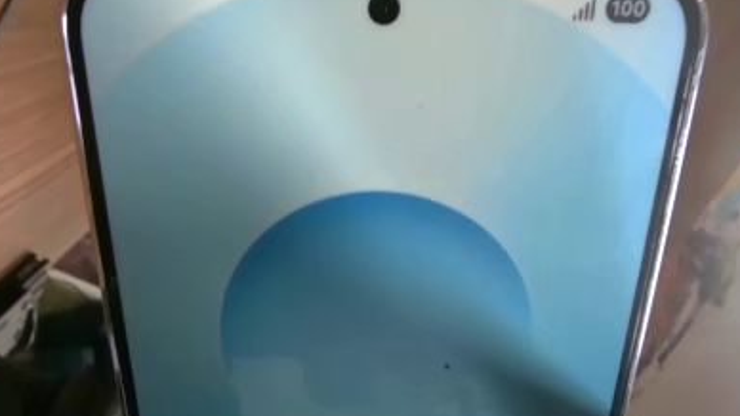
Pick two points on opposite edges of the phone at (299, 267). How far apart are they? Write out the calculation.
Real size ≈ 7.1 cm
Edges: (102, 267), (655, 267)
Apparent size = 655 - 102 = 553 px
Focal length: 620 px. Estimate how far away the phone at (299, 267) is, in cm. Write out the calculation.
Depth = focal length × real size / apparent size = 620 × 7.1 / 553 = 8.0 cm
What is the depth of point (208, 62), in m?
0.070
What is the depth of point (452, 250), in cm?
7.9
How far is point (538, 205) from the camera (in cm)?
7.7
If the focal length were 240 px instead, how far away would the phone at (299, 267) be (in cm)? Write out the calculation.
Depth = focal length × real size / apparent size = 240 × 7.1 / 553 = 3.1 cm
